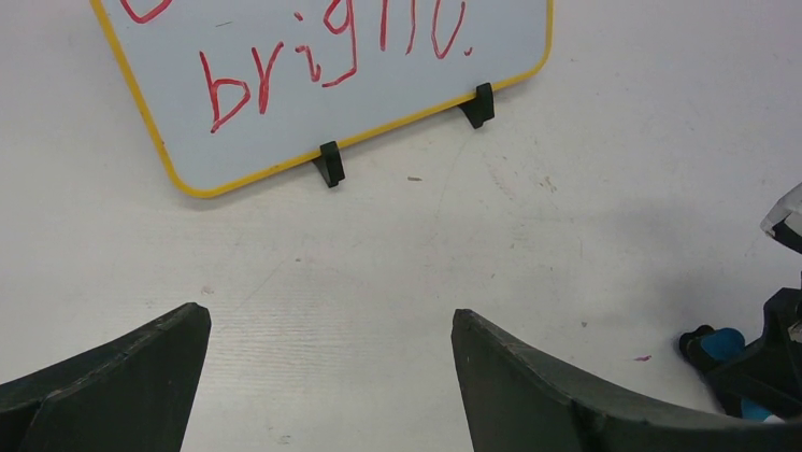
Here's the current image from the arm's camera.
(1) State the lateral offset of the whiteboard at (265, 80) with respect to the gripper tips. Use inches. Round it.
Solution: Left 2 in.
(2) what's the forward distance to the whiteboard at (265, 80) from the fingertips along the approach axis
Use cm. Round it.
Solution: 22 cm.
